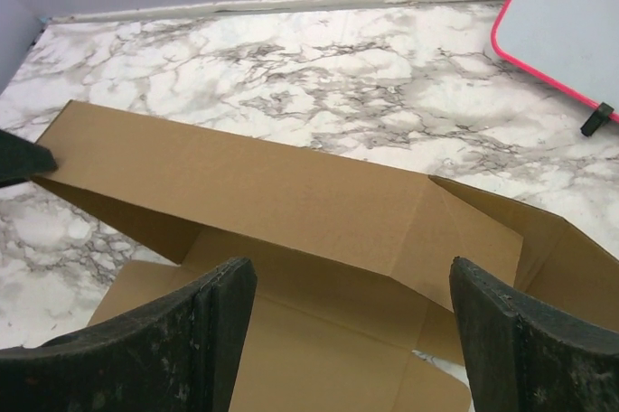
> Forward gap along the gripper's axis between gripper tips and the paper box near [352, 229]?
Around 1.5 inches to go.
